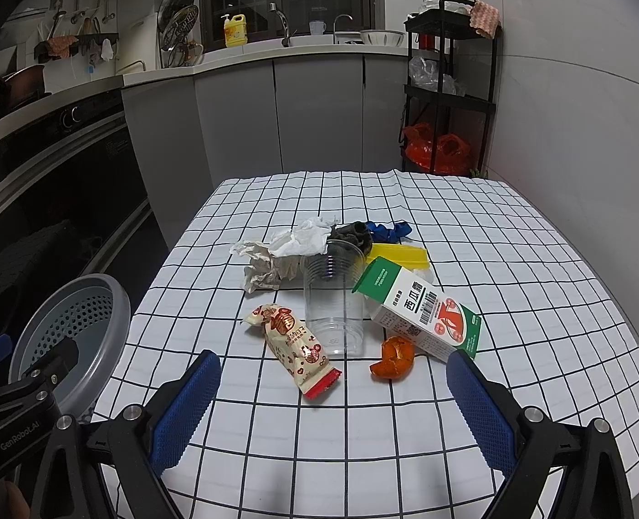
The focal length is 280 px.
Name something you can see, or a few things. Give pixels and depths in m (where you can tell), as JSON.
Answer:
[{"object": "red-and-cream snack wrapper", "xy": [293, 346], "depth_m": 0.217}, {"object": "upright clear plastic cup", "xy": [332, 299]}, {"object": "table", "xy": [536, 290], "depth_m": 0.288}, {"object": "green-and-white juice carton", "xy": [418, 313], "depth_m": 0.224}]

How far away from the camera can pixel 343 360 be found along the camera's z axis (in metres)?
0.243

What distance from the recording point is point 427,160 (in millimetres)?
838

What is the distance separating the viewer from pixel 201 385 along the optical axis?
0.089 meters

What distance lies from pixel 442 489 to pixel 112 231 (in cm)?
81.4

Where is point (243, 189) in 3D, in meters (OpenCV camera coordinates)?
(-0.159, -0.147, 0.559)

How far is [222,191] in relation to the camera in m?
0.567

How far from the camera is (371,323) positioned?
0.898 ft

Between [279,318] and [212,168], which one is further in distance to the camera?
[212,168]

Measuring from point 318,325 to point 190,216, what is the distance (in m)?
0.958

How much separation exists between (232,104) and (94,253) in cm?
83.0

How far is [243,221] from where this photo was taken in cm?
45.5

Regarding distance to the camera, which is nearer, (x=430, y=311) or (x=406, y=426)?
(x=406, y=426)

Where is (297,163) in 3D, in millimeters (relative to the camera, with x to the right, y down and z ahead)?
(-102, -429, 1196)

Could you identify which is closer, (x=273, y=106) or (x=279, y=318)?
(x=279, y=318)

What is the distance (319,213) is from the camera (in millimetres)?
458

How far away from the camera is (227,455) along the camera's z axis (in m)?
0.174

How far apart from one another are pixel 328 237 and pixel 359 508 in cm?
24.1
